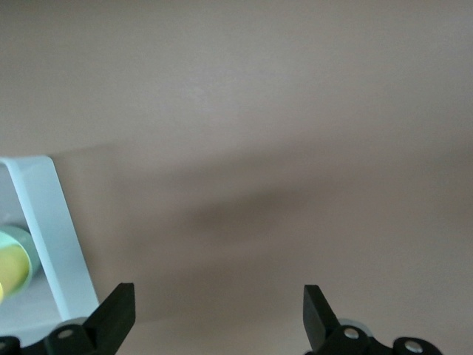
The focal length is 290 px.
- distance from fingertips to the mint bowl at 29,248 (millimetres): 438
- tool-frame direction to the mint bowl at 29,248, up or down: down
